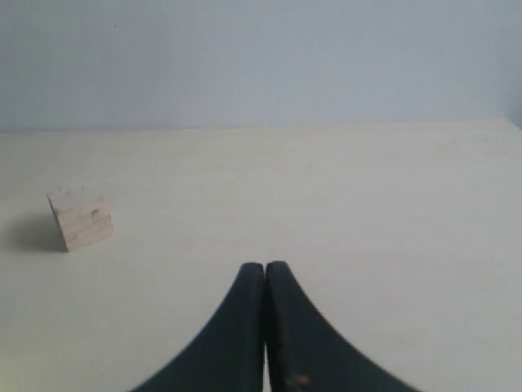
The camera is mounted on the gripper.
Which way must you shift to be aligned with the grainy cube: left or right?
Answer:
left
